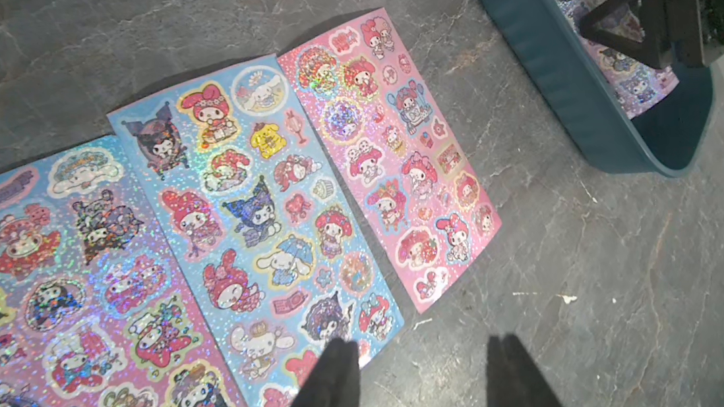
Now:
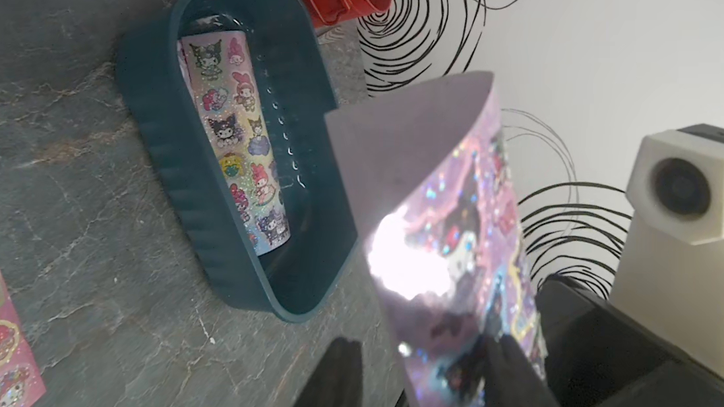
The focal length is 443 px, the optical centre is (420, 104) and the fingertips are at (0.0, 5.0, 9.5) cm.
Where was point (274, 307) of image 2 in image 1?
[653, 163]
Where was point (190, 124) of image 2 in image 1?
[551, 14]
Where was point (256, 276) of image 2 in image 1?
[631, 135]
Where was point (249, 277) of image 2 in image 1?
[623, 139]
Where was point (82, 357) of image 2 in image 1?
[515, 203]
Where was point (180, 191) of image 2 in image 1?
[546, 77]
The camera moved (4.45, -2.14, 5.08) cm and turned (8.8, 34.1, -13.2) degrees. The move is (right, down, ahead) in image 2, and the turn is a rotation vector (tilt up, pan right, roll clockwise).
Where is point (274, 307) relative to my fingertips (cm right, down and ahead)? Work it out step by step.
In image 1: (653, 163)
Lens distortion: small
Without the rotation = (653, 163) rotated by (-8.8, -34.1, 13.2) degrees = (350, 245)
Disparity in x = 350 − 274 = 76 px
Pixels from centre = 350 − 420 = -70 px
Depth = (focal length × move right − pixels from centre × move ahead) / disparity = (443 × 4.45 − (-70) × 5.08) / 76 = (1971.35 − (-355.6)) / 76 = 2326.95 / 76 = 30.6 cm
Right of the camera ≈ -10.1 cm
Down from the camera ≈ 13.2 cm
From the fingertips = (right, down, depth) − fingertips = (-10.1, 13.2, 30.6) − (0.0, 5.0, 9.5) = (-10.1, 8.2, 21.1) cm
Between the fingers? no
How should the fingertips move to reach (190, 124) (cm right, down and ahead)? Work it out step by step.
In image 1: (551, 14)
Lens distortion: small
Without the rotation = (551, 14) rotated by (-8.8, -34.1, 13.2) degrees = (290, 85)
Disparity in x = 290 − 190 = 100 px
Pixels from centre = 290 − 420 = -130 px
Depth = (focal length × move right − pixels from centre × move ahead) / disparity = (443 × 4.45 − (-130) × 5.08) / 100 = (1971.35 − (-660.4)) / 100 = 2631.75 / 100 = 26.3 cm
Right of the camera = (x − centre x) × depth / focal length = (190 − 420) × 26.3 / 443 = -13.7 cm
Down from the camera = (y − centre y) × depth / focal length = (124 − 104) × 26.3 / 443 = 1.2 cm
From the fingertips = (right, down, depth) − fingertips = (-13.7, 1.2, 26.3) − (0.0, 5.0, 9.5) = (-13.7, -3.8, 16.8) cm
Between the fingers? no
